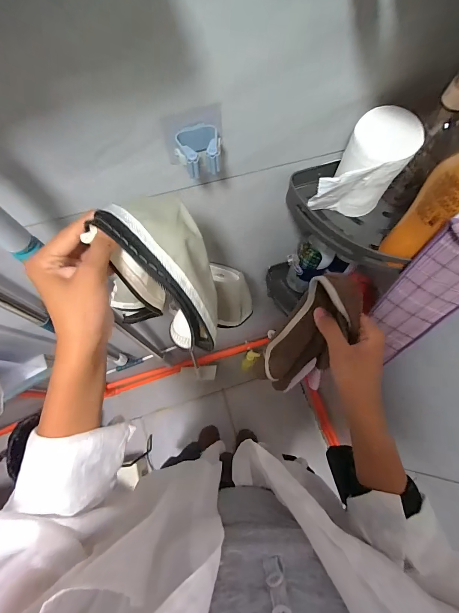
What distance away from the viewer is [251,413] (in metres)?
1.415

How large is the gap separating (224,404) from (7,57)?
1390 mm

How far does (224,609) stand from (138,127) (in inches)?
16.30

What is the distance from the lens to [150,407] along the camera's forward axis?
4.587 ft

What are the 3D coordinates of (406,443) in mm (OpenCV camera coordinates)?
(394, 303, 674)

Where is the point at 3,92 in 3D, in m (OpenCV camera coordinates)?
(-0.194, -0.183, 0.260)

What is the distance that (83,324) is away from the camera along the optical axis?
26.2cm

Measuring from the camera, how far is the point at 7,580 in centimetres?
23.6

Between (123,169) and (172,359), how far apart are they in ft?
3.335

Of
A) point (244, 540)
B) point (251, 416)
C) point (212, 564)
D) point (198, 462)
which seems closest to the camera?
point (212, 564)

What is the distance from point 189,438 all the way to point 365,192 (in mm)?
1351

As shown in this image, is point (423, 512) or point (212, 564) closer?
point (212, 564)

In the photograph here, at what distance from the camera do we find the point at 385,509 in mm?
318

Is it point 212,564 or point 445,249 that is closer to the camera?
point 212,564

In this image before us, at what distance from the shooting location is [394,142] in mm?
361

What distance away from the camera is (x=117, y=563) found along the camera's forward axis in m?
0.217

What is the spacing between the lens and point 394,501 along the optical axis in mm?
316

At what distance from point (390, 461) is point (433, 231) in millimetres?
262

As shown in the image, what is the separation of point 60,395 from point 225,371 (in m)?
1.213

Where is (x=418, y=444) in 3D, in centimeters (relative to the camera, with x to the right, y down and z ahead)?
(40.5, 29.6, 65.2)

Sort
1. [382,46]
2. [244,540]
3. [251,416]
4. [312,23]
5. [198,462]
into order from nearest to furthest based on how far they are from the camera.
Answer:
[244,540] → [312,23] → [382,46] → [198,462] → [251,416]

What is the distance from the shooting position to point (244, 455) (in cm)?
43.6

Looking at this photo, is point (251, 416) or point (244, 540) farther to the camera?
point (251, 416)
